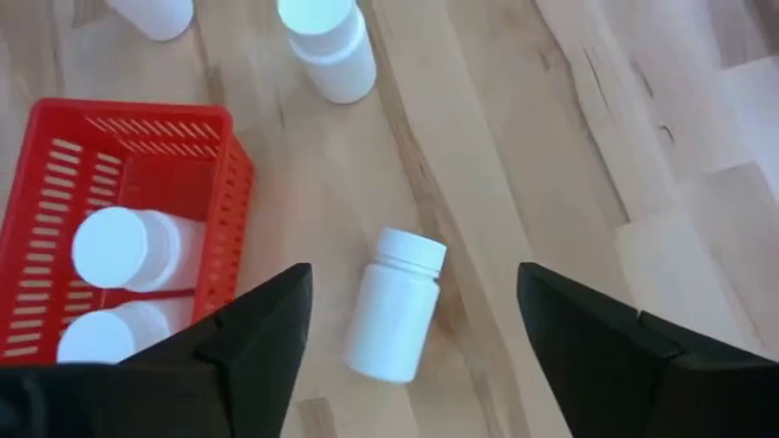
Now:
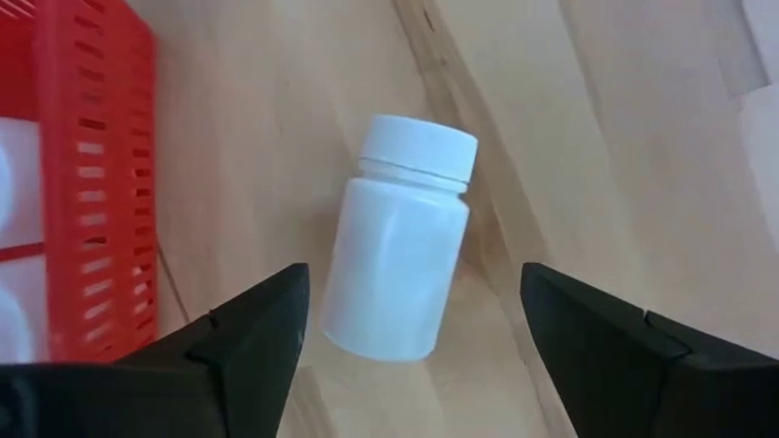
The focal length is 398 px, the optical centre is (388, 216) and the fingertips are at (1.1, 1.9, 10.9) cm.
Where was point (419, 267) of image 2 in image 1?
[406, 320]
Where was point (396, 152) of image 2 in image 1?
[396, 251]
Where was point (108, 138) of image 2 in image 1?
[227, 230]
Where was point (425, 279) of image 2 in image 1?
[408, 326]
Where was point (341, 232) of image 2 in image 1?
[360, 297]
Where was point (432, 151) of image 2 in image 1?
[417, 252]
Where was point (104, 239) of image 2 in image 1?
[215, 289]
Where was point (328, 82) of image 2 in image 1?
[357, 202]
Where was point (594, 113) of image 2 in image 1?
[524, 232]
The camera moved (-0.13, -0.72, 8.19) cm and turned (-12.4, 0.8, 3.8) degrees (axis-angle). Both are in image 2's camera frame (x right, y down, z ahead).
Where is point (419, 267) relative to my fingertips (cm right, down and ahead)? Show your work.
Same point in image 1: (406, 320)
Lens distortion: small
With the camera's turn undone = (406, 320) rotated by (12.4, -0.8, -3.8) degrees = (404, 230)
Disparity in y = 230 - 267 = -37 px
Pixels from centre = 230 - 216 = 14 px
Depth = (focal length * move down - pixels from centre * move ahead) / disparity = (398 * (-0.72) - 14 * 8.19) / (-37) = (-286.56 - 114.66) / (-37) = -401.22 / (-37) = 10.8 cm
Right of the camera = (x - centre x) * depth / focal length = (419 - 388) * 10.8 / 398 = 0.8 cm
Down from the camera = (y - centre y) * depth / focal length = (267 - 216) * 10.8 / 398 = 1.4 cm
From the fingertips = (right, down, depth) - fingertips = (0.8, 1.4, 10.8) - (1.1, 1.9, 10.9) = (-0.3, -0.5, -0.1) cm
Between the fingers? yes
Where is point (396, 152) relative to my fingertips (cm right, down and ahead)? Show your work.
Same point in image 1: (396, 251)
Lens distortion: small
With the camera's turn undone = (396, 251) rotated by (12.4, -0.8, -3.8) degrees = (390, 164)
Disparity in y = 164 - 152 = 12 px
Pixels from centre = 164 - 216 = -52 px
Depth = (focal length * move down - pixels from centre * move ahead) / disparity = (398 * (-0.72) - (-52) * 8.19) / 12 = (-286.56 - (-425.88)) / 12 = 139.32 / 12 = 11.6 cm
Right of the camera = (x - centre x) * depth / focal length = (396 - 388) * 11.6 / 398 = 0.2 cm
Down from the camera = (y - centre y) * depth / focal length = (152 - 216) * 11.6 / 398 = -1.9 cm
From the fingertips = (right, down, depth) - fingertips = (0.2, -1.9, 11.6) - (1.1, 1.9, 10.9) = (-0.9, -3.8, 0.7) cm
Between the fingers? no
